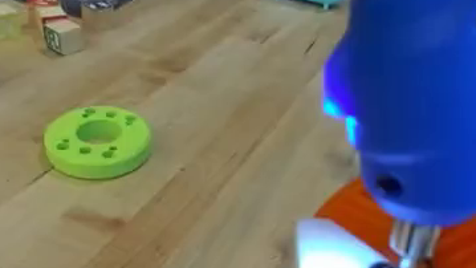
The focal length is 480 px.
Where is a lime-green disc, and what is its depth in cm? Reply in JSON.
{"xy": [97, 139], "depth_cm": 43.8}
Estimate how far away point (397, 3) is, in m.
0.110
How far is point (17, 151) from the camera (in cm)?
41.7
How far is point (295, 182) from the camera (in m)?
0.438
